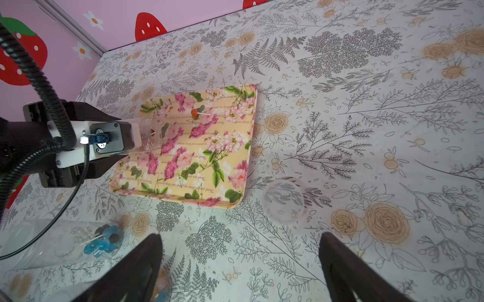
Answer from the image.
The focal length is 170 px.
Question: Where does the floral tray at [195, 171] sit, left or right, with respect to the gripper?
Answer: Left.

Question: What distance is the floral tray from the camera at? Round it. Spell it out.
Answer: Thirty centimetres.

